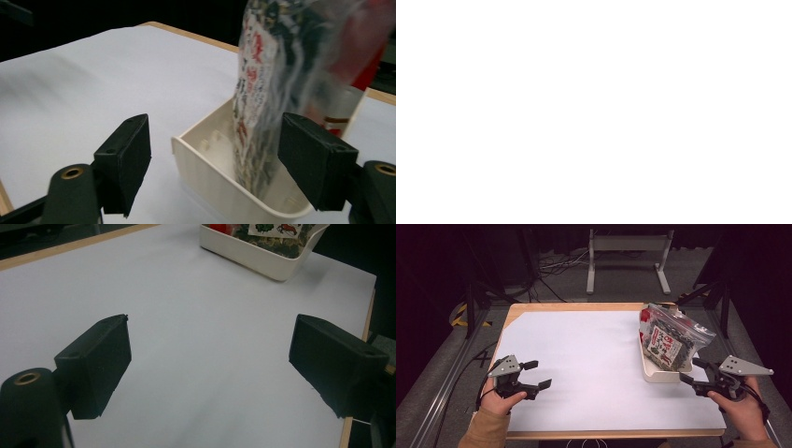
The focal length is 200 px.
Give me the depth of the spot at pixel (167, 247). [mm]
around 445 mm
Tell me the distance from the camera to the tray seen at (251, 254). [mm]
around 388 mm
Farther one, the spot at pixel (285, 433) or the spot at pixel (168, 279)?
the spot at pixel (168, 279)
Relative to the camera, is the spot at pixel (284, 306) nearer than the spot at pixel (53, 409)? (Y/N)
N
